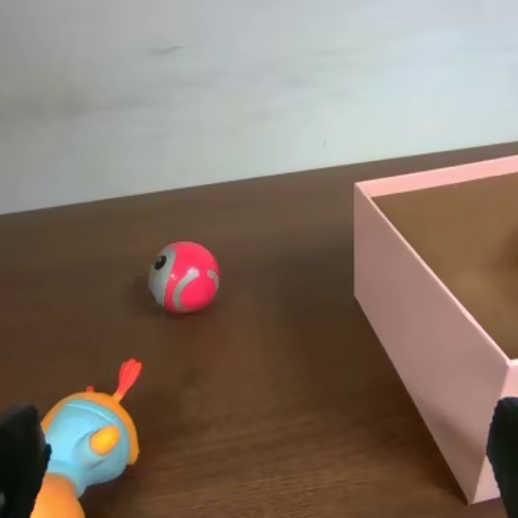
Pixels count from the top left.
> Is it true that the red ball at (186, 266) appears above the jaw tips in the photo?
yes
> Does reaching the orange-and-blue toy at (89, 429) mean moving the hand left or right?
left
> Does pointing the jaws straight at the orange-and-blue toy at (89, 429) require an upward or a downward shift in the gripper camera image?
down
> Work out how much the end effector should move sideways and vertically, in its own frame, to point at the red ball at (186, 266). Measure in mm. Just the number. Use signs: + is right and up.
-70, -99
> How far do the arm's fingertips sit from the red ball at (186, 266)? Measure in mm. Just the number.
292
